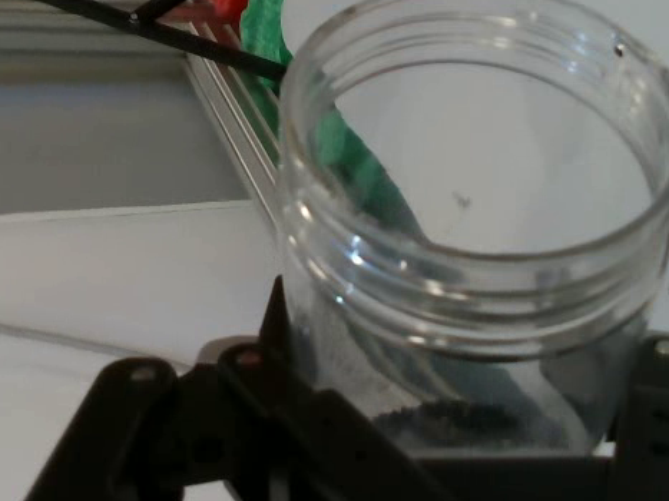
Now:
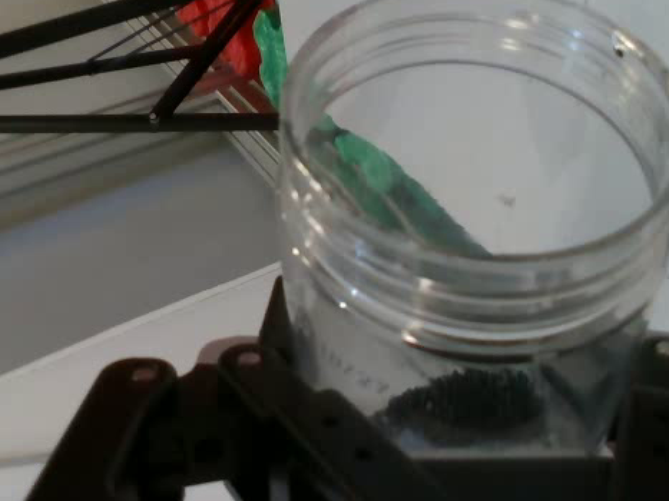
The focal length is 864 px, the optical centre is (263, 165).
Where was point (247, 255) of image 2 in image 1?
[172, 187]
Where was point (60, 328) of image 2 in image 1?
out of view
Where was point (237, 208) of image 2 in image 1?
[175, 140]
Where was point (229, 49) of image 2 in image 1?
out of view
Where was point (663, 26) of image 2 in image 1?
out of view
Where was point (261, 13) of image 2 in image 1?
out of view
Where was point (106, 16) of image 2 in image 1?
out of view
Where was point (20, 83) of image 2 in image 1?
out of view
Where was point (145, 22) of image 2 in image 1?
out of view
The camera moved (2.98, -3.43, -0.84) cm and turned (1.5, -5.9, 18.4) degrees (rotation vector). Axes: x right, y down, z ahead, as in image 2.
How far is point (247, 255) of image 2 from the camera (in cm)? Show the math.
Match in image 1: (172, 187)
Lens distortion: small
Corrected for the turn = (172, 187) rotated by (-1.5, 5.9, -18.4) degrees = (275, 222)
Disparity in y = 222 - 255 = -33 px
Pixels from centre = 222 - 165 = 57 px
Depth = (focal length × move down - pixels from centre × move ahead) / disparity = (864 × (-3.43) - 57 × (-0.84)) / (-33) = (-2963.52 - (-47.88)) / (-33) = -2915.64 / (-33) = 88.4 cm
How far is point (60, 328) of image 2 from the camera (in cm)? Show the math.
Match in image 1: out of view, so can't triangulate
Estimated depth ≈ 83.8 cm
